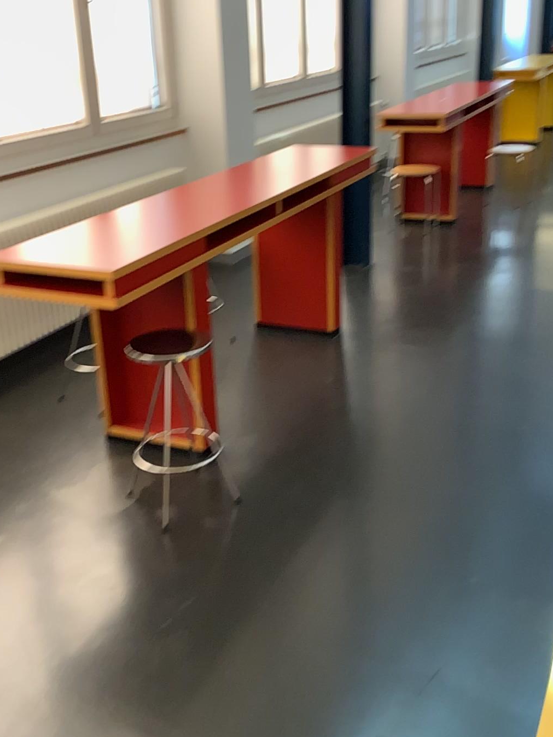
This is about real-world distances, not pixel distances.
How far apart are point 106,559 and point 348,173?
93.5 inches

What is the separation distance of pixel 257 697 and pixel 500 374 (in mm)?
2232

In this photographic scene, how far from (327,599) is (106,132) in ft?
10.8

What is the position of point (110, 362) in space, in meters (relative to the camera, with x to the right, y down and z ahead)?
(-0.64, -0.03, 3.34)

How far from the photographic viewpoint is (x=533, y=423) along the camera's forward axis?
352cm

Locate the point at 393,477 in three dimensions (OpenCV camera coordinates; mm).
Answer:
(420, 388, 3161)

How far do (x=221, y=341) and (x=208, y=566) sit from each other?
1928 millimetres

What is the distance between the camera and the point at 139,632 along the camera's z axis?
95.3 inches

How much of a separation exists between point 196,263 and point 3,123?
1.97 metres

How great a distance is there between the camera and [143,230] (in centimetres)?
301

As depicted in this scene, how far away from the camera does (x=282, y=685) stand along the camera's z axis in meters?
2.22

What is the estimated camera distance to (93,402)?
3.82 m

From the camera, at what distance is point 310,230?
4.38 metres

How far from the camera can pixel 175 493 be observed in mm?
3106

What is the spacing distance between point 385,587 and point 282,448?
93cm

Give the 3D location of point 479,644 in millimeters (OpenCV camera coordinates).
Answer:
(533, 726, 2335)

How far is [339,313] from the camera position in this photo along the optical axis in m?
4.78

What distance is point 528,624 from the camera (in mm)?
2404
